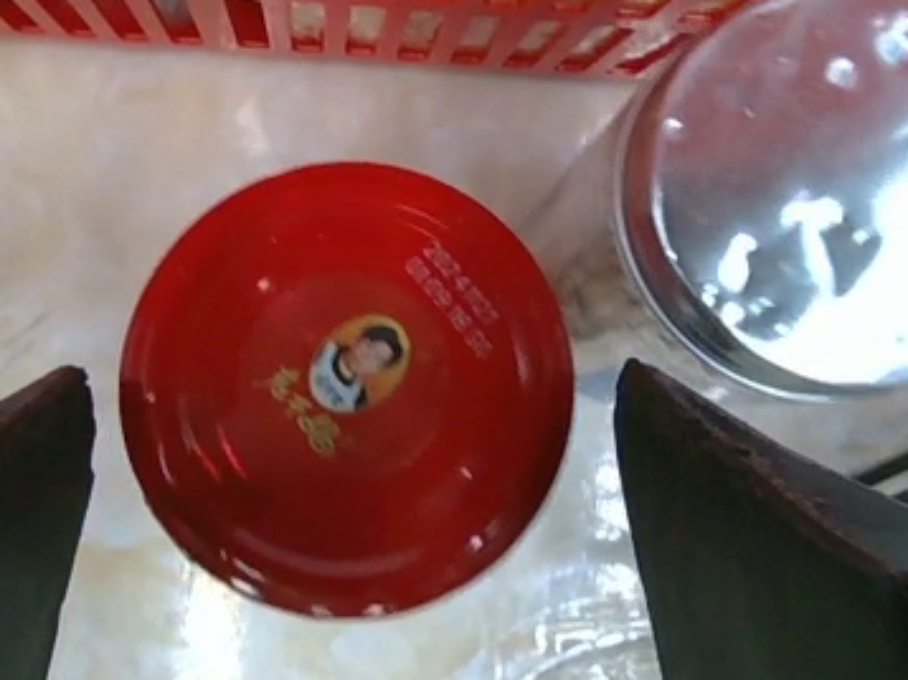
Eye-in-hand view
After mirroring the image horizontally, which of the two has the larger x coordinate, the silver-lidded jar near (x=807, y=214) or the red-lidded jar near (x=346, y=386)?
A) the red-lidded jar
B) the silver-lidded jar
A) the red-lidded jar
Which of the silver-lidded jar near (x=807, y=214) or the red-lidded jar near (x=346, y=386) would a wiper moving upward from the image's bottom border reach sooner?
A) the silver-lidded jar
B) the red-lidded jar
B) the red-lidded jar
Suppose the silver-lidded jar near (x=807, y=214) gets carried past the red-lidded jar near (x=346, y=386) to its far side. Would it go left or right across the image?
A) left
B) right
A) left
